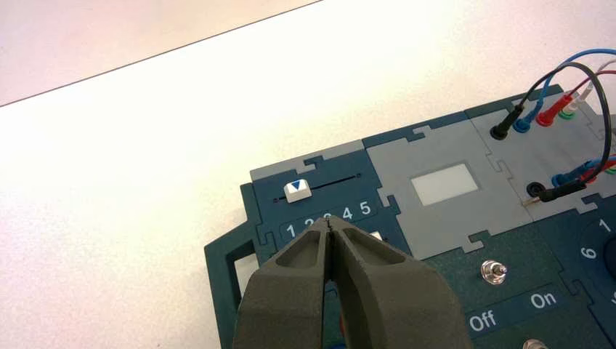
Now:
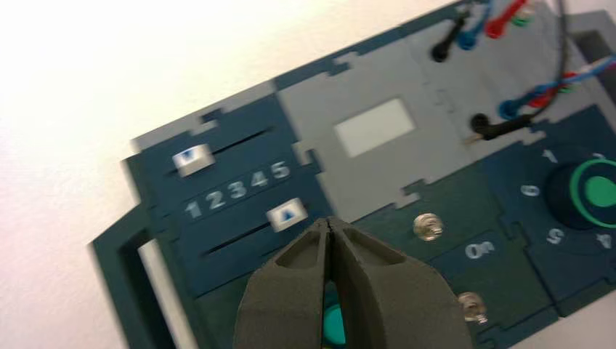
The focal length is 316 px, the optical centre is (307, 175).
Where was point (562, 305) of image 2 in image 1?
out of view
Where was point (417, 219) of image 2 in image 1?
[483, 264]
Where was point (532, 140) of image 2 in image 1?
[585, 210]
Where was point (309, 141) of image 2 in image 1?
[389, 188]
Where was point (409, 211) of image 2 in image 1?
[475, 256]
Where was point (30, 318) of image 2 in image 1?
[116, 321]
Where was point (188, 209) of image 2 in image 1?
[289, 229]
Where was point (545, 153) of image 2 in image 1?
[601, 221]
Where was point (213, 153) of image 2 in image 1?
[311, 188]
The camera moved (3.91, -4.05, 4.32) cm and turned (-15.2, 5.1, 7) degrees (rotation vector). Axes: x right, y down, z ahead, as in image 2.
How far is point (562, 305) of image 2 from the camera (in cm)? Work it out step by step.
Match in image 1: out of view, so can't triangulate
Estimated depth ≈ 19.4 cm
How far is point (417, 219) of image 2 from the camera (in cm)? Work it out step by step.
Match in image 1: (483, 264)
Lens distortion: small
With the camera's turn undone = (483, 264) rotated by (15.2, -5.1, -7) degrees = (447, 158)
Parallax in y = 158 − 219 = -61 px
Pixels from centre = 158 − 175 = -17 px
Depth = (focal length × move down − pixels from centre × move ahead) / parallax = (316 × (-4.05) − (-17) × 4.32) / (-61) = (-1279.8 − (-73.44)) / (-61) = -1206.36 / (-61) = 19.8 cm
